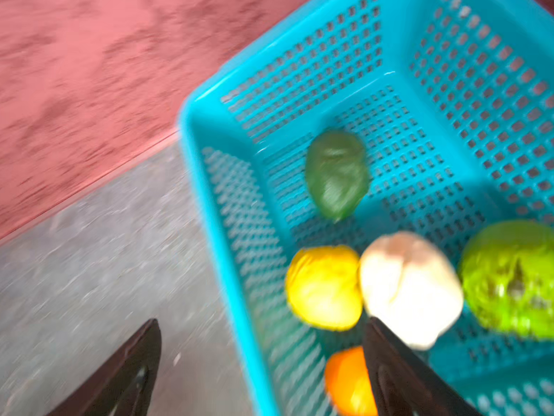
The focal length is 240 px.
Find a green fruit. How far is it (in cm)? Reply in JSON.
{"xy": [532, 293], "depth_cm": 14.7}
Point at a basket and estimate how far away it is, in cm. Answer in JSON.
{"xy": [467, 88], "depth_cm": 20.2}
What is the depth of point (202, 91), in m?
0.241
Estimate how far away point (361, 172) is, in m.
0.217
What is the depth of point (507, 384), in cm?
18.5
